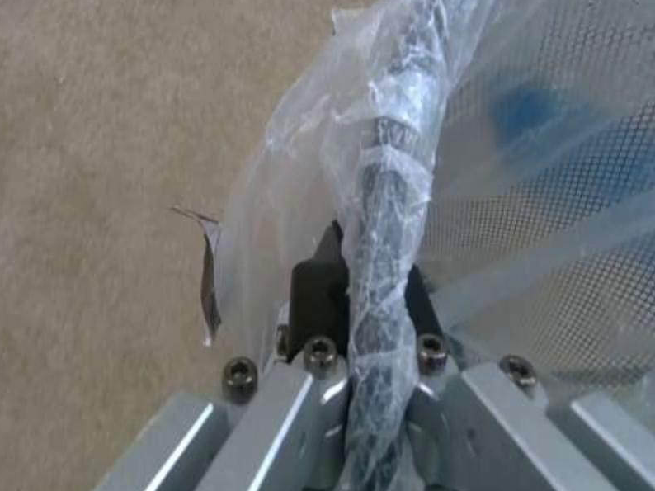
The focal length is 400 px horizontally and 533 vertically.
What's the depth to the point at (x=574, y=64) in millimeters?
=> 203 mm
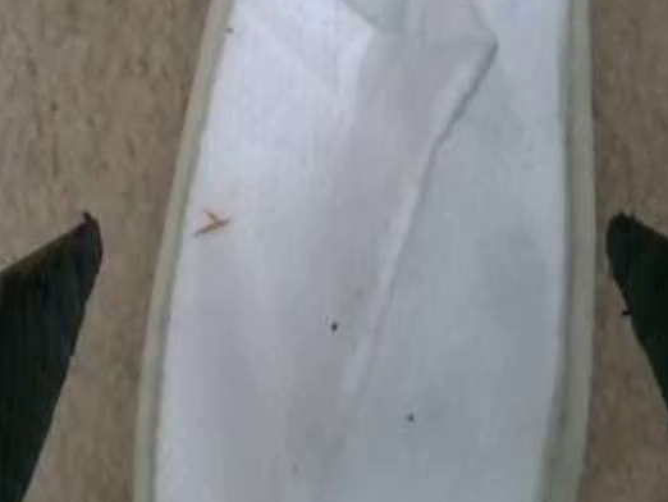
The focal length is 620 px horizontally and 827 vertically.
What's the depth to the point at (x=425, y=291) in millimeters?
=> 150 mm
